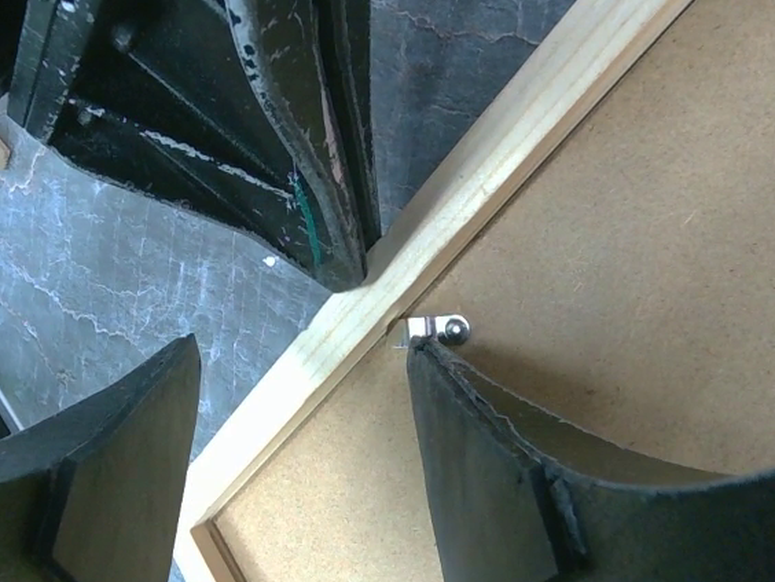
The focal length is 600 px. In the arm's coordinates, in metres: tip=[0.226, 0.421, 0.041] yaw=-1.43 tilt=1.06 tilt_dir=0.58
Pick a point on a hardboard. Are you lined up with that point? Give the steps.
Hardboard: at (671, 288)
Going straight down, the gripper lands at: (332, 346)
Error right in the image ~ 0.077 m
Error up in the image ~ 0.015 m
Image right, in the arm's axes = (cos(yaw), sin(yaw)) = (cos(-1.43), sin(-1.43)) = (0.140, -0.990)
Image up, in the arm's axes = (-sin(yaw), cos(yaw)) = (0.990, 0.140)
Move = error right * image right + error up * image up = 0.077 * (0.140, -0.990) + 0.015 * (0.990, 0.140) = (0.026, -0.074) m
New position = tip + move = (0.226, 0.421) + (0.026, -0.074) = (0.252, 0.347) m
Length of the move = sqrt(0.026**2 + (-0.074)**2) = 0.078 m
Lined up (within 0.02 m)? 0.078 >= 0.02, so no
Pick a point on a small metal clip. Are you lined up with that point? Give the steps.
Small metal clip: at (448, 328)
Going straight down, the gripper lands at: (332, 346)
Error right in the image ~ 0.029 m
Error up in the image ~ 0.005 m
Image right, in the arm's axes = (cos(yaw), sin(yaw)) = (cos(-1.43), sin(-1.43)) = (0.140, -0.990)
Image up, in the arm's axes = (-sin(yaw), cos(yaw)) = (0.990, 0.140)
Move = error right * image right + error up * image up = 0.029 * (0.140, -0.990) + 0.005 * (0.990, 0.140) = (0.009, -0.028) m
New position = tip + move = (0.226, 0.421) + (0.009, -0.028) = (0.235, 0.393) m
Length of the move = sqrt(0.009**2 + (-0.028)**2) = 0.029 m
Lined up (within 0.02 m)? 0.029 >= 0.02, so no
